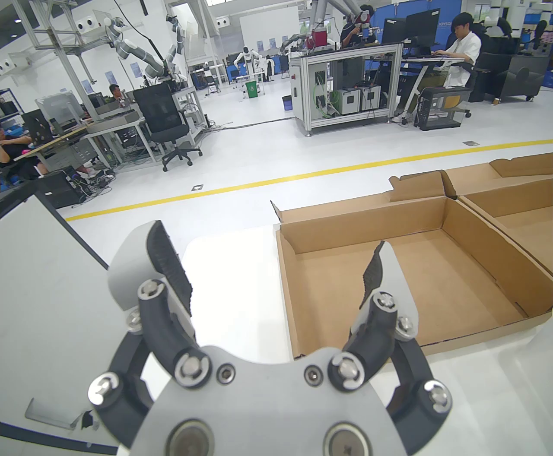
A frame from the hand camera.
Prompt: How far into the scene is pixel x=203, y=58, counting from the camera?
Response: 5.20 m

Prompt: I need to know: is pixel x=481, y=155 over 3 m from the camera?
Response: no

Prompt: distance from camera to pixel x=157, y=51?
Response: 3.06 m

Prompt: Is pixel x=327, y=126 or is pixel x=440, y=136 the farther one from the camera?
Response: pixel x=327, y=126

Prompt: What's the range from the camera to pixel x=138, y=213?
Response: 2.14 m

